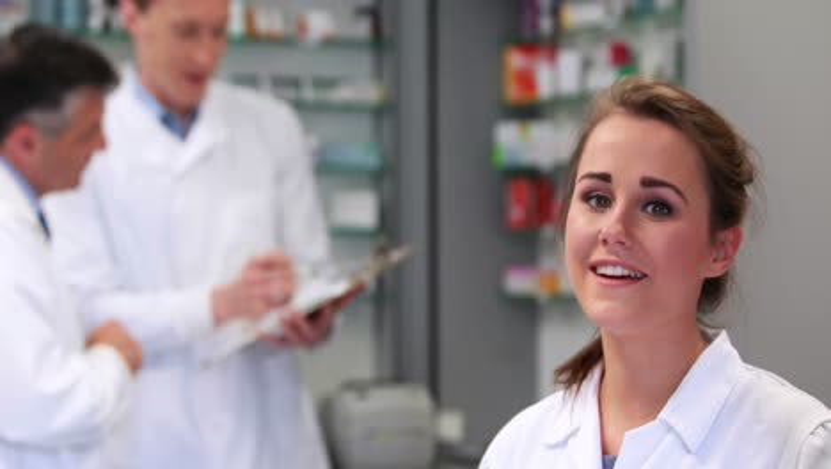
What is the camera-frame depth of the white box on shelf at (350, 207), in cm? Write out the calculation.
Edge pixels: (328, 209), (379, 209)
Actual size parallel to the image plane ≈ 21.4 cm
Size in pixels = 379 - 328 = 51 px
Focal length ≈ 1200 px
Distance = focal length × actual size / size in pixels = 1200 × 21.4 / 51 = 503.5 cm
